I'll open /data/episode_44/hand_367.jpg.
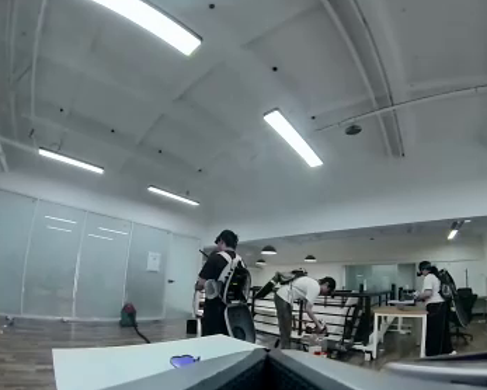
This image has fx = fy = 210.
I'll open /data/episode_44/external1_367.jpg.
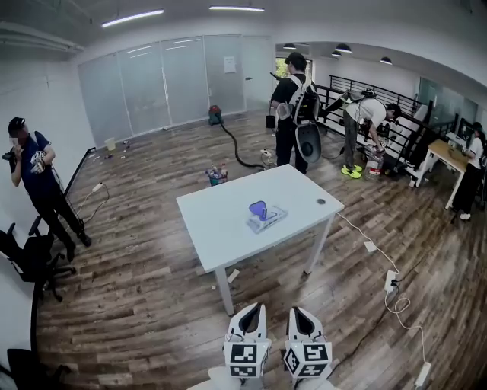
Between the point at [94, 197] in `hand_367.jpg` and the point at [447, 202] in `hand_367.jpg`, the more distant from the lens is the point at [94, 197] in `hand_367.jpg`.
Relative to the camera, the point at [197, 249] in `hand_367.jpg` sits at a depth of 598 centimeters.
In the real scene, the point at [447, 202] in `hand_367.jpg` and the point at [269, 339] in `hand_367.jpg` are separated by 401 centimeters, point to point.
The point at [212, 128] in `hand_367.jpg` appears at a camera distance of 385 centimeters.
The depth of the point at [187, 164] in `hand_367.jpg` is 511 centimeters.
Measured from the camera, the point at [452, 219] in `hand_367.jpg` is 239 centimeters away.
